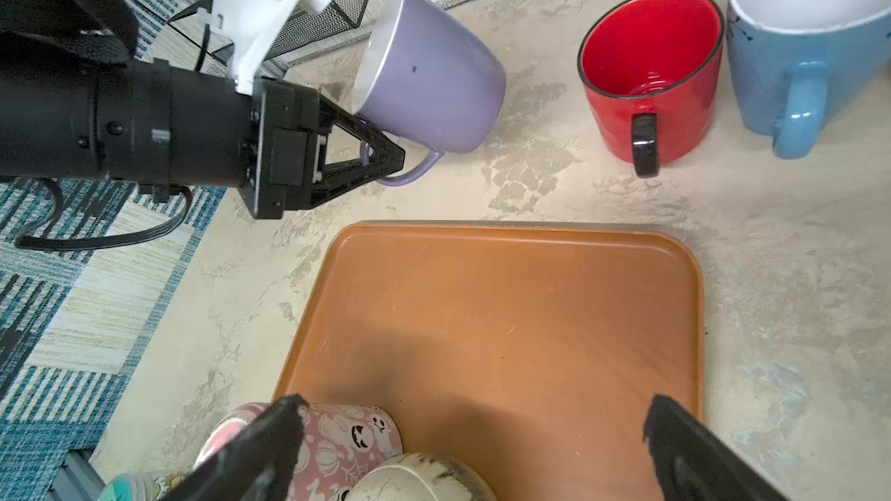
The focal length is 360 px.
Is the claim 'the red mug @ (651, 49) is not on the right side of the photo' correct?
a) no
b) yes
a) no
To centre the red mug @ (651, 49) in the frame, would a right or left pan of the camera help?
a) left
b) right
b) right
